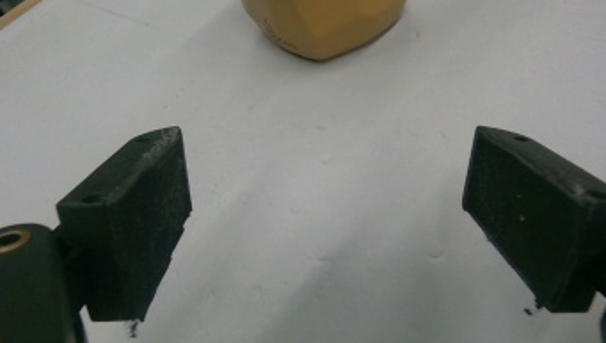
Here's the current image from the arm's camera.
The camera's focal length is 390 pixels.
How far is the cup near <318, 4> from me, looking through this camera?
The depth is 0.161 m.
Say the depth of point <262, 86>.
0.188 m, roughly.
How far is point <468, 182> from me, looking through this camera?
0.102 m.
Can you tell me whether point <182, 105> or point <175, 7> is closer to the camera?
Point <182, 105> sits closer.
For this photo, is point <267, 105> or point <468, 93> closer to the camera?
Point <468, 93>, by the look of it.
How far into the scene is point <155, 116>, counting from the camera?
Depth: 0.197 m.
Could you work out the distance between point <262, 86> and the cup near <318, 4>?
0.047 m or so.
